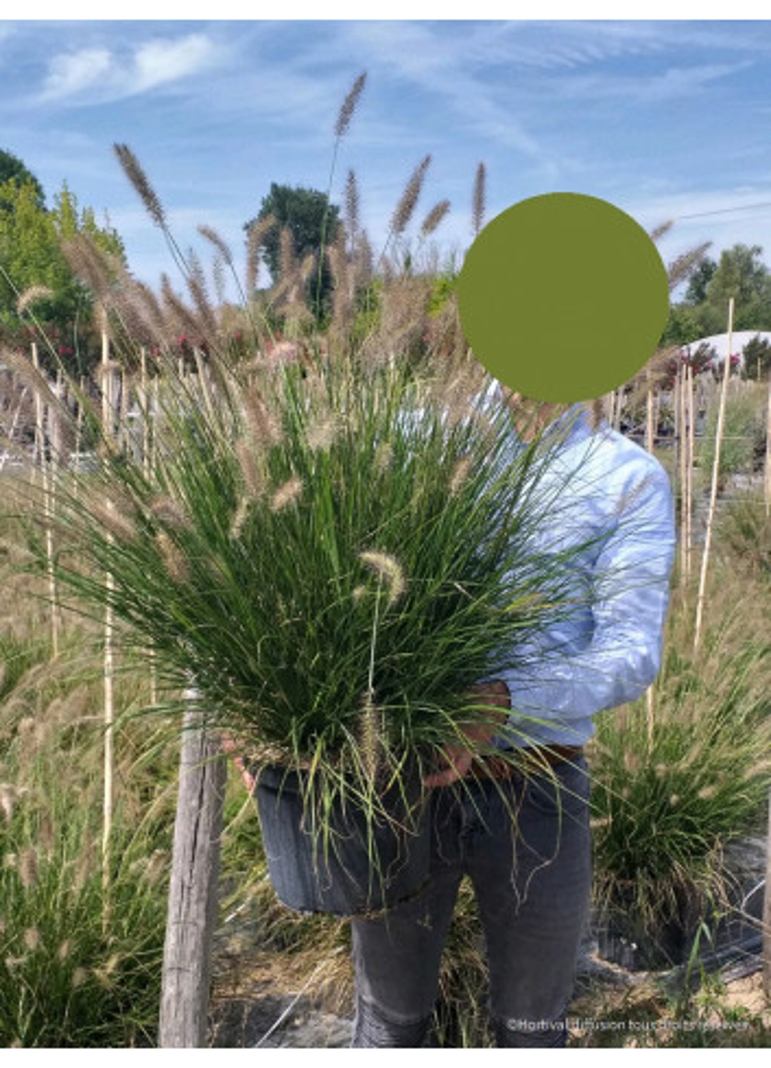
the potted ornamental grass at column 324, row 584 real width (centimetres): 80
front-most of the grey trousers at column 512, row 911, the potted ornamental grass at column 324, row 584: potted ornamental grass
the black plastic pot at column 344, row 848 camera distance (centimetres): 248
